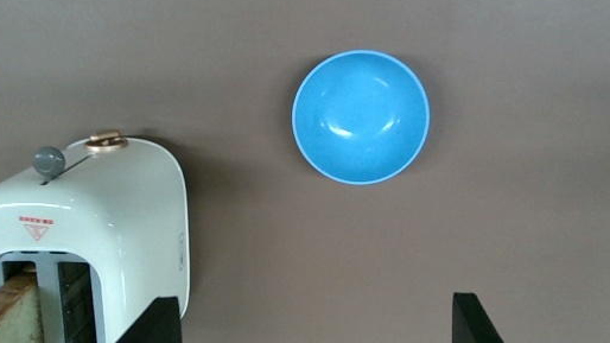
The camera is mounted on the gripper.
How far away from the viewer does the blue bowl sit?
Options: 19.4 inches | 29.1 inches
19.4 inches
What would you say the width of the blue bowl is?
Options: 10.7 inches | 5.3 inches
5.3 inches
